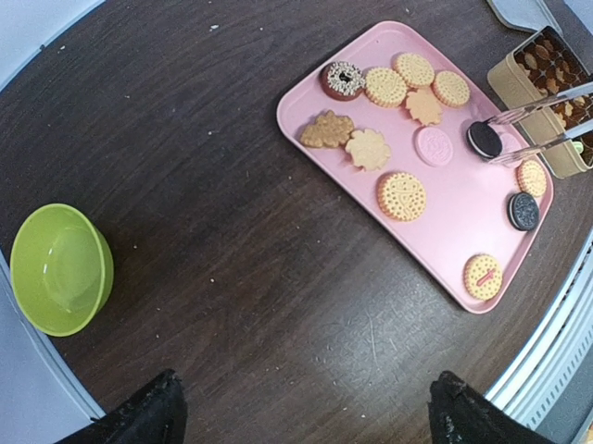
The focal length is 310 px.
1. Depth estimate for the lime-green bowl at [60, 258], please.
A. 241 mm
B. 462 mm
C. 66 mm
D. 126 mm
A. 241 mm
2. How far from the camera would you say the pink tray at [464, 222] is?
A. 143 mm
B. 301 mm
B. 301 mm
3. Lateral offset direction of the lime-green bowl relative to the TCP: left or right?
A. left
B. right
A. left
